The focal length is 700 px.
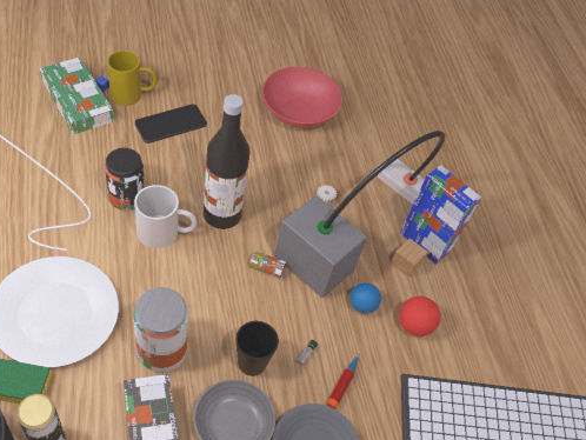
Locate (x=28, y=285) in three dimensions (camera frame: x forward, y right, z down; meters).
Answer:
(1.221, -0.471, 0.115)

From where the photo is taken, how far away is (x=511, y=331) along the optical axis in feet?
4.33

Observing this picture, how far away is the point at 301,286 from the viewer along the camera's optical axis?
131.3cm

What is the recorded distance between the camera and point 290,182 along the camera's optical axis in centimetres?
146.1

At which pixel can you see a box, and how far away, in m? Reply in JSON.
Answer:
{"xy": [439, 213], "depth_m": 1.306}

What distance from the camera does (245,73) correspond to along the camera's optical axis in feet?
5.38

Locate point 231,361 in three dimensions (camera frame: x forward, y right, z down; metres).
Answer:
(1.199, -0.107, 0.245)

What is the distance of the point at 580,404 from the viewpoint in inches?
48.43

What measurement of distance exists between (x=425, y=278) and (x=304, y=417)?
0.39 metres

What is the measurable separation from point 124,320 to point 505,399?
0.68 metres

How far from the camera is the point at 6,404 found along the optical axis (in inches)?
43.10

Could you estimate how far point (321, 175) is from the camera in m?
1.48

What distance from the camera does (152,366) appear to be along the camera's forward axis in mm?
1148
